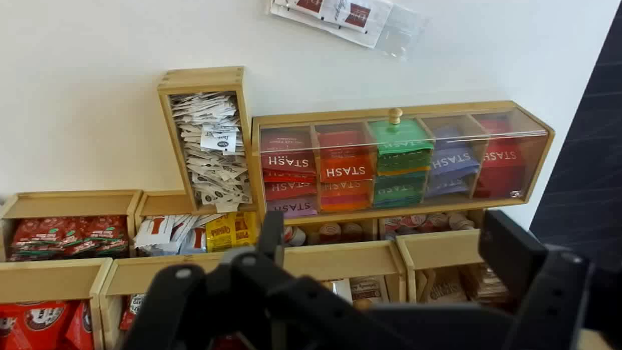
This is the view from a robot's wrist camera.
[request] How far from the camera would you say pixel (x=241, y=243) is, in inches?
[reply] Roughly 20.4 in.
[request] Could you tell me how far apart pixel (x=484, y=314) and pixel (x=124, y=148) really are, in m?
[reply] Just about 0.507 m.
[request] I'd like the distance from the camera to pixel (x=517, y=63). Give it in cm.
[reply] Somewhere near 47.9 cm.
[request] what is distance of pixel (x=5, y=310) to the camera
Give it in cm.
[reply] Estimated at 40.5 cm.
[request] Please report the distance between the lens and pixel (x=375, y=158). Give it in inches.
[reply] The depth is 17.2 in.
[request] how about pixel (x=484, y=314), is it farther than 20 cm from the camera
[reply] no
